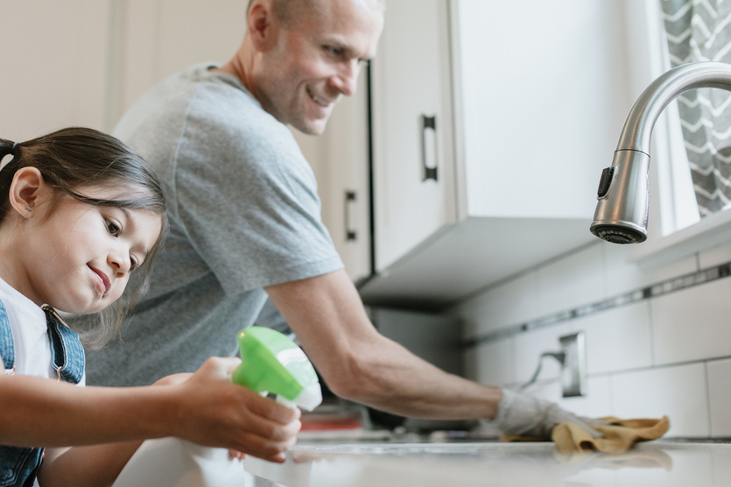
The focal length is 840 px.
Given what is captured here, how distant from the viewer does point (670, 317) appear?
4.26 ft

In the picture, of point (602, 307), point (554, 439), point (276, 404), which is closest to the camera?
point (276, 404)

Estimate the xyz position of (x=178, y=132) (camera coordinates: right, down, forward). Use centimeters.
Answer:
(-26, -15, 113)

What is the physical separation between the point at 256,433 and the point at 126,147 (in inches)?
16.5

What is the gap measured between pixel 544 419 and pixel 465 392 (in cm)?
11

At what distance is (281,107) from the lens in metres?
1.39

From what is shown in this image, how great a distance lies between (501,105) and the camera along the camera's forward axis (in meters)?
1.40

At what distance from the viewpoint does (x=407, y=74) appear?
5.69 ft

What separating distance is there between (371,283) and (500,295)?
33cm

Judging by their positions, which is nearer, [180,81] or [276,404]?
[276,404]

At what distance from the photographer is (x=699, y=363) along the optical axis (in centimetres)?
123

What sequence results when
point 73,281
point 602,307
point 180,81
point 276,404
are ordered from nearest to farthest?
point 276,404
point 73,281
point 180,81
point 602,307

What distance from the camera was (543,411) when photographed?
1141 mm

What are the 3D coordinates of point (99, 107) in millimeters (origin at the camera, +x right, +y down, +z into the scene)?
(-798, -408, 2484)

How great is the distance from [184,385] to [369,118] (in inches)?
64.6

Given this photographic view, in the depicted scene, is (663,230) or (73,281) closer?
(73,281)

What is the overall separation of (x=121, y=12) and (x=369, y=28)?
4.80ft

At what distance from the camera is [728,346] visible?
1.16m

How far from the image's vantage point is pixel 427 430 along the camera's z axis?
2058 millimetres

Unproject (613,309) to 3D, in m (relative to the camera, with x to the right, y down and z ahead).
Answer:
(0.42, 0.11, 1.47)

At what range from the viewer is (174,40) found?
2.57 m

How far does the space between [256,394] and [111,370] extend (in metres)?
0.68

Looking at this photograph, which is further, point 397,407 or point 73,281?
point 397,407
